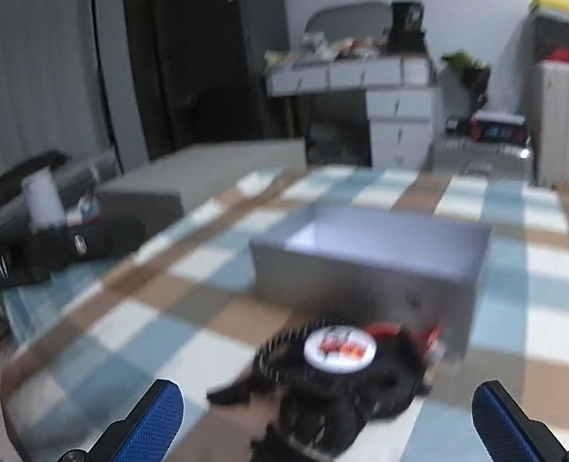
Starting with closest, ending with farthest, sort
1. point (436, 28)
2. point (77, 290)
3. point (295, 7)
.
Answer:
point (77, 290) → point (436, 28) → point (295, 7)

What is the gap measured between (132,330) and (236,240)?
0.189 metres

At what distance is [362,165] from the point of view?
2.008m

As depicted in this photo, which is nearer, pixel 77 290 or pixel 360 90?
pixel 77 290

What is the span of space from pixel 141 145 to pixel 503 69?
9.337 ft

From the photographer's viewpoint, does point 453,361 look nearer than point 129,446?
No

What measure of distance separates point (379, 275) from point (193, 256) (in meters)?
0.273

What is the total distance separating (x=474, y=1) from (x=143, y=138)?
2727 mm

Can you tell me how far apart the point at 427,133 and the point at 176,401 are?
179.1 cm

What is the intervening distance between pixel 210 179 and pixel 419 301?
472 mm

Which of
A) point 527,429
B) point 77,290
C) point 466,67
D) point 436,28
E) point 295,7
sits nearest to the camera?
point 527,429

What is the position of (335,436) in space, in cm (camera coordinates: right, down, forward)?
(2.4, 10.4, 15.5)

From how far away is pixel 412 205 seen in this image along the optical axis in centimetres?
47.8

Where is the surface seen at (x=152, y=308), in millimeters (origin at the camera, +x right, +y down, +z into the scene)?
(-138, 75, 338)

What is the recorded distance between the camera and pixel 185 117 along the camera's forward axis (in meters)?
2.501

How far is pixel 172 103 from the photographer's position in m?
2.526

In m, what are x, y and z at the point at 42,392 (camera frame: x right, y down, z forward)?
(-0.228, 0.133, 0.239)

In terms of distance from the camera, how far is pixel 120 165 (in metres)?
3.181

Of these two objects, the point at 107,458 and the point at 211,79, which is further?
the point at 211,79

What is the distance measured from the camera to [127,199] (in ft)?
2.293

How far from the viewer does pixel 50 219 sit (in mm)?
1101

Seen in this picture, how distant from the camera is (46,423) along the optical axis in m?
0.205

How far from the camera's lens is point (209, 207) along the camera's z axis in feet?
1.921
